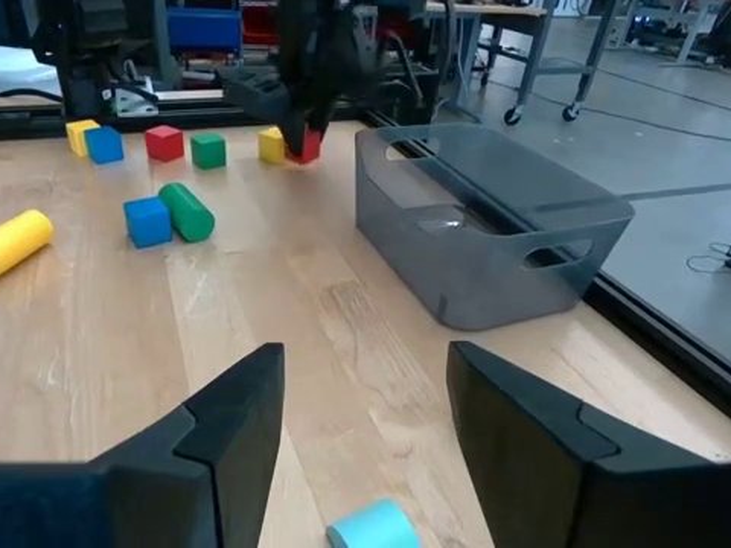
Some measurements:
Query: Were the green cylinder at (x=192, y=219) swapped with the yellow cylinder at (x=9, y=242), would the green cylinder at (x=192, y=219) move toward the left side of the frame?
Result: yes
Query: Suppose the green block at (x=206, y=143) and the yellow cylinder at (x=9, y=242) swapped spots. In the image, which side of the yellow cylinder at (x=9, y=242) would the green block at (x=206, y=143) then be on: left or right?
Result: left
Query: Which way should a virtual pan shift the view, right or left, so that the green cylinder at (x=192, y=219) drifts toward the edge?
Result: right
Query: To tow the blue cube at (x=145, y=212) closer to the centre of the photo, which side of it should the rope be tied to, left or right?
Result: right
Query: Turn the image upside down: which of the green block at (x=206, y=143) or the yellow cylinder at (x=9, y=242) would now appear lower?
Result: the green block
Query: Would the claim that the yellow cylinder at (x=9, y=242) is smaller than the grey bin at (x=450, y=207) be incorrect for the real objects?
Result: no
